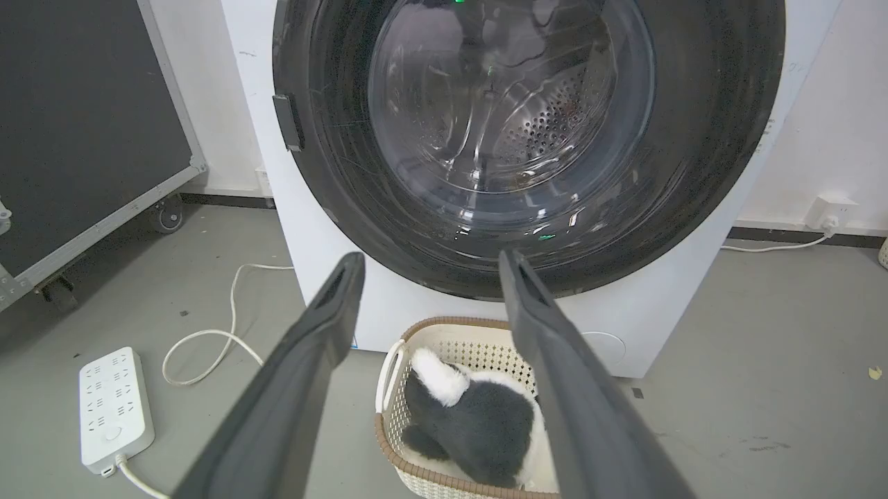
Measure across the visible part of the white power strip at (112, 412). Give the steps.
Physical span ≈ 11.6 cm
Edge pixels: (79, 419), (148, 405)
Span in pixels = sqrt((148 - 79)^2 + (419 - 405)^2) = 70 px
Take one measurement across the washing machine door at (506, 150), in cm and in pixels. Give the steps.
Physical span ≈ 48.0 cm
Edge pixels: (291, 150), (755, 150)
Span in pixels = 755 - 291 = 464 px
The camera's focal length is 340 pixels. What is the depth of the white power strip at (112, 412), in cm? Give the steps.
Distance = focal length * physical span / span in pixels = 340 * 11.6 / 70 = 56.3 cm
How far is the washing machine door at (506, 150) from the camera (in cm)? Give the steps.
Distance = focal length * physical span / span in pixels = 340 * 48.0 / 464 = 35.2 cm
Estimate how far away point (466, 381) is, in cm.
49.1
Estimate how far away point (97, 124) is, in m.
0.755
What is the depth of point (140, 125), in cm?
86.9
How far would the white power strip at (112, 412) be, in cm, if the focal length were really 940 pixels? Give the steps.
Distance = focal length * physical span / span in pixels = 940 * 11.6 / 70 = 155.8 cm
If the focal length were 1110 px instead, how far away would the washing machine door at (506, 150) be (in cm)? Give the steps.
Distance = focal length * physical span / span in pixels = 1110 * 48.0 / 464 = 114.8 cm
